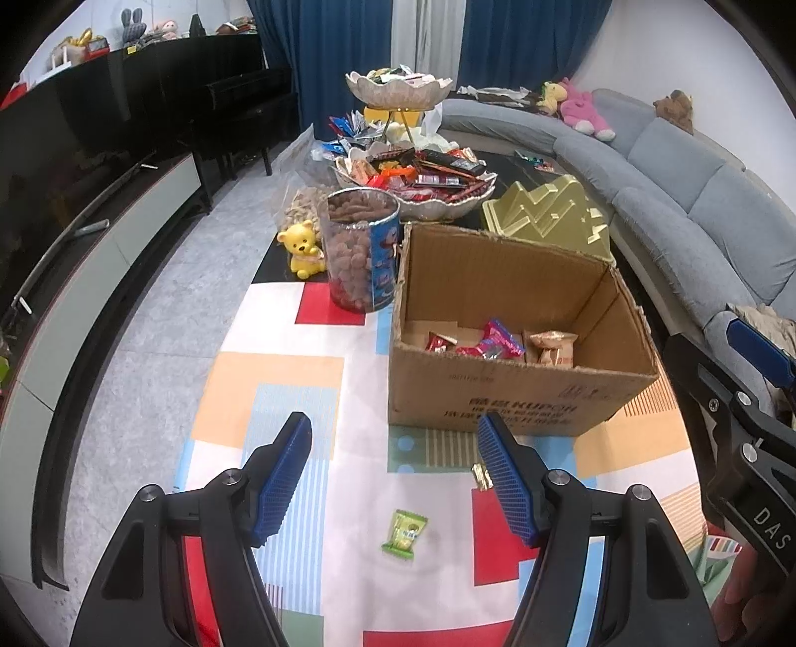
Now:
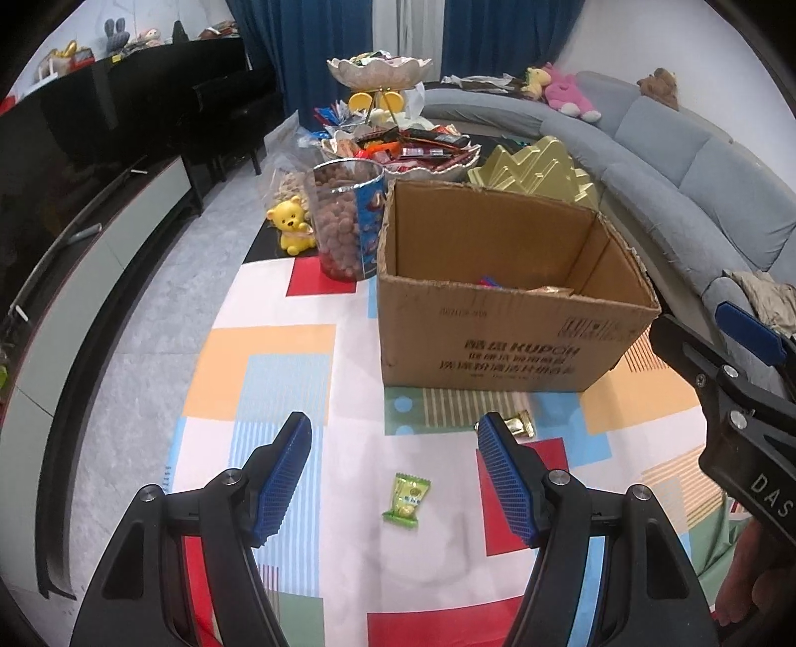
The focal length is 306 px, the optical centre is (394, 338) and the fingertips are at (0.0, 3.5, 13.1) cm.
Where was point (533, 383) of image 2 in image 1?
[531, 430]
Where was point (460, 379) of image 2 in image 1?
[462, 424]
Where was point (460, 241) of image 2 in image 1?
[471, 285]
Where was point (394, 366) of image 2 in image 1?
[400, 411]
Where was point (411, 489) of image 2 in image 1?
[409, 525]
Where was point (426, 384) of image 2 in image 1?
[429, 425]
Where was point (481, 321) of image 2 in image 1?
[487, 385]
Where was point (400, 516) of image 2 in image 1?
[398, 549]
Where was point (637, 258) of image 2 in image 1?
[642, 318]
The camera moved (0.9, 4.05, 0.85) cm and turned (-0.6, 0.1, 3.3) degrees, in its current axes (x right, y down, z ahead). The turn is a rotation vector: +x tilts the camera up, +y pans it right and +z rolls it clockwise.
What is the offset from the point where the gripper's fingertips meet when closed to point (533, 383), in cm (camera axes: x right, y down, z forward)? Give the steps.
In image 1: (531, 430)
Lens distortion: too large to triangulate
Depth by eye ≈ 28.6 cm
Right of the camera ≈ 14.1 cm
Down from the camera ≈ 4.6 cm
Offset = (right, down, depth) - fingertips = (14.1, 4.6, 28.6) - (0.0, 3.5, 13.1) = (14.1, 1.1, 15.5) cm
If I closed now, would that point be between the fingertips? no
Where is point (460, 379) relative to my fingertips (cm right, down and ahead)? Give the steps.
In image 1: (462, 424)
Lens distortion: too large to triangulate
Depth by eye ≈ 28.7 cm
Right of the camera ≈ 6.3 cm
Down from the camera ≈ 4.0 cm
Offset = (right, down, depth) - fingertips = (6.3, 4.0, 28.7) - (0.0, 3.5, 13.1) = (6.3, 0.5, 15.6) cm
If I closed now, would that point be between the fingertips? no
